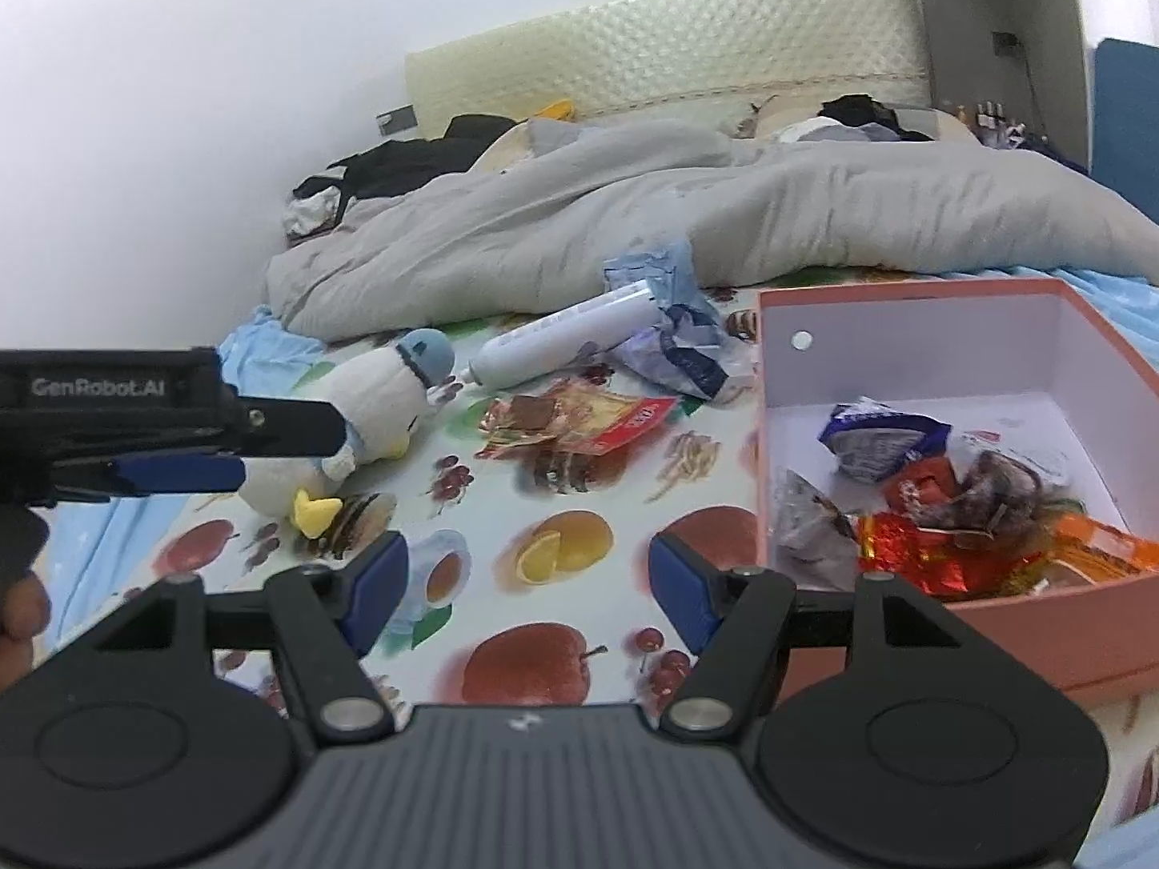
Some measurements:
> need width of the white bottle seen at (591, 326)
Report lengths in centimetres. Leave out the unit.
5.7
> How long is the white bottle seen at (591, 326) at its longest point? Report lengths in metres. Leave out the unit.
0.238
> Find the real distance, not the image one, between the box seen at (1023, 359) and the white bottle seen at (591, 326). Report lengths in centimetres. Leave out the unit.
45.5
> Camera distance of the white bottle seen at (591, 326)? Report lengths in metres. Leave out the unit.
0.640
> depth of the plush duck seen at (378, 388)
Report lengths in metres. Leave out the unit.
0.566
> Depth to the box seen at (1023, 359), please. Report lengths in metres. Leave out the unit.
0.407
